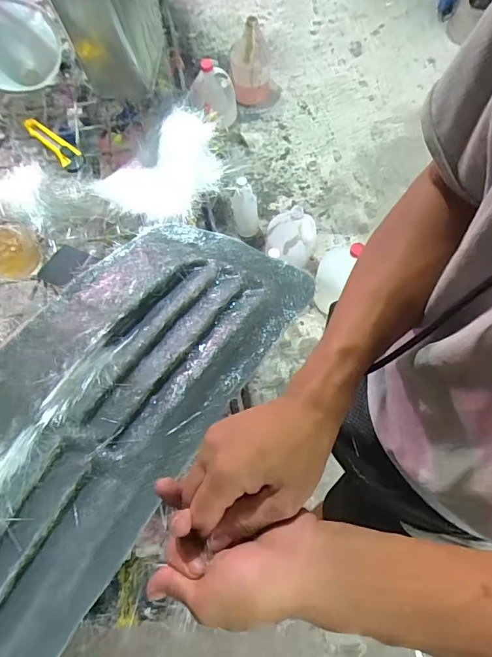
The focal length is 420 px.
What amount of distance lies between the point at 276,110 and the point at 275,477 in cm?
160.5

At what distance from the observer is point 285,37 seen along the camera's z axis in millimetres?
1685

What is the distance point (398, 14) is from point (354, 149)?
708 mm

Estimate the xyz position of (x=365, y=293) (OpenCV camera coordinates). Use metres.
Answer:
(0.094, -0.028, 0.330)

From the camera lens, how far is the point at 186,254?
0.592m

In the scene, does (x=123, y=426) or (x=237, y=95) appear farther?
(x=237, y=95)

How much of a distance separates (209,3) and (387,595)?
6.725ft

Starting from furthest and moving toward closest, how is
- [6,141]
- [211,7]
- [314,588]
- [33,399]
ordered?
[211,7] → [6,141] → [33,399] → [314,588]

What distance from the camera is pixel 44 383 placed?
48.8 centimetres

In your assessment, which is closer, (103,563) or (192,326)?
(103,563)

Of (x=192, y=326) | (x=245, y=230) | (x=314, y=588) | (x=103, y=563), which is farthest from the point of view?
(x=245, y=230)

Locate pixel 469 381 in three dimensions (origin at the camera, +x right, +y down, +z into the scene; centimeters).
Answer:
(15.7, 3.7, 29.5)

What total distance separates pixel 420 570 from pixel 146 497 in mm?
296

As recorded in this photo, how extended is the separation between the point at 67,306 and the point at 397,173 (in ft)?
4.484

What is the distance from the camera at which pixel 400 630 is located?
0.259 meters

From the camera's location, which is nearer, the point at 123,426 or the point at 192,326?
the point at 123,426

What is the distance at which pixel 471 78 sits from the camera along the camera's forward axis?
0.271 m

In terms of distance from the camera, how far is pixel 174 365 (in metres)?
0.522

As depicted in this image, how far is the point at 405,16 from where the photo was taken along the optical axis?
5.764ft

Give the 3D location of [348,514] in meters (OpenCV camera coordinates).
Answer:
(0.143, 0.260, 0.587)

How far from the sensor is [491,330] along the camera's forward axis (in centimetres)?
24.8

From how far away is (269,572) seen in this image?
26.9 cm

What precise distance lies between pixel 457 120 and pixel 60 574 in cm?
54.0
